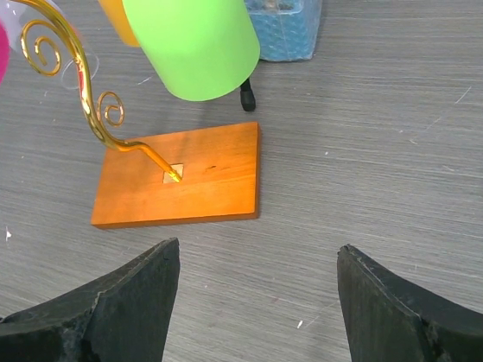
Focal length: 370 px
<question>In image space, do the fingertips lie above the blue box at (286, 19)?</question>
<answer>no</answer>
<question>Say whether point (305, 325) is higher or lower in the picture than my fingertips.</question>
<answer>lower</answer>
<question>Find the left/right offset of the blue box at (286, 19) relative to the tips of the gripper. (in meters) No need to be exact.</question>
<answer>right by 0.03</answer>
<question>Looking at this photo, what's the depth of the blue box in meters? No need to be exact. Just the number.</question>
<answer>0.45</answer>
